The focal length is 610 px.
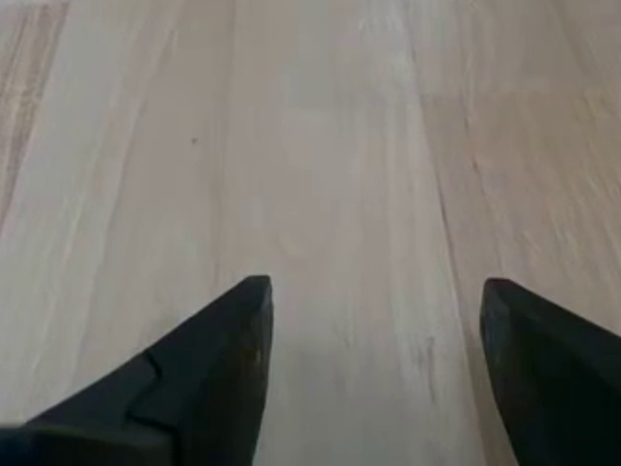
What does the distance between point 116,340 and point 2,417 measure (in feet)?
0.074

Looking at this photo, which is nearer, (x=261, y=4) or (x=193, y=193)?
(x=193, y=193)

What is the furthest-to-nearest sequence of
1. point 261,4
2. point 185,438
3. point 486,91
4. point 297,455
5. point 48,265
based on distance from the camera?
point 261,4 > point 486,91 > point 48,265 > point 297,455 > point 185,438

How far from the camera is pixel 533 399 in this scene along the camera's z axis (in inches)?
3.42

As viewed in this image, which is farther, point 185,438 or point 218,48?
point 218,48

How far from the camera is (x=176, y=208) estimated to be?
0.134m

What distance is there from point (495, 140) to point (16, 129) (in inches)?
4.46

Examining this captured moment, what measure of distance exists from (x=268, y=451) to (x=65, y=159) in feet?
0.266

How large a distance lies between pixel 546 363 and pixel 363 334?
41mm

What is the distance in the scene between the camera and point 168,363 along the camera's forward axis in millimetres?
74

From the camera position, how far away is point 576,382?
75 mm

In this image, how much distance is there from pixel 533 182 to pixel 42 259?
0.106 metres

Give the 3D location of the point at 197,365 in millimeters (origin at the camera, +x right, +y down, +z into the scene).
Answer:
(-13, 15, 73)

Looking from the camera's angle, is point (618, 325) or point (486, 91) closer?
point (618, 325)

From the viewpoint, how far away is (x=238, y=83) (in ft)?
0.503

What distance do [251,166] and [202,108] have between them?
0.022 meters

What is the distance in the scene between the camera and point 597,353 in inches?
3.00

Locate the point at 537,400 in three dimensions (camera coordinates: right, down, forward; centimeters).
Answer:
(3.1, 2.3, 8.6)

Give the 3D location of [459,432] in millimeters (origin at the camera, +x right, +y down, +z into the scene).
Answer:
(26, 34, 107)

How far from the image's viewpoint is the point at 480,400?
11.0cm

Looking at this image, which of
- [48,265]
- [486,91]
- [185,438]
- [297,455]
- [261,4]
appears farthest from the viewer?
[261,4]

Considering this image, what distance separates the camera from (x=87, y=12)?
0.558 ft

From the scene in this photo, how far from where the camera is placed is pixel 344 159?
13.9 centimetres
